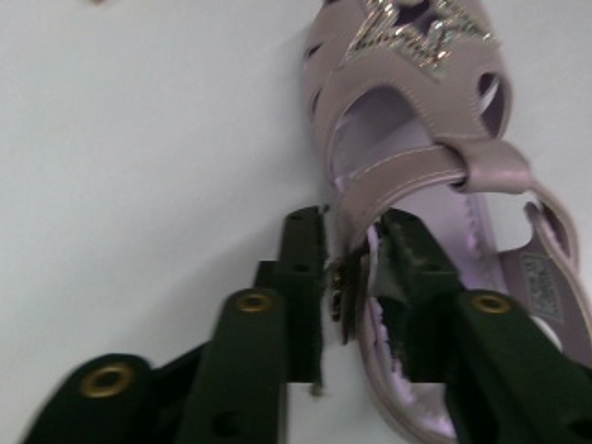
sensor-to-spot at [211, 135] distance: 178 millimetres
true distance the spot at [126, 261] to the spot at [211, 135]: 64 millimetres
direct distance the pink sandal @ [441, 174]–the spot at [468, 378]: 42 millimetres
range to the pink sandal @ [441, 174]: 87 millimetres
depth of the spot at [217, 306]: 161 millimetres
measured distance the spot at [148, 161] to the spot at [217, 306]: 70 millimetres
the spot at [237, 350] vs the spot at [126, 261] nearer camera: the spot at [237, 350]
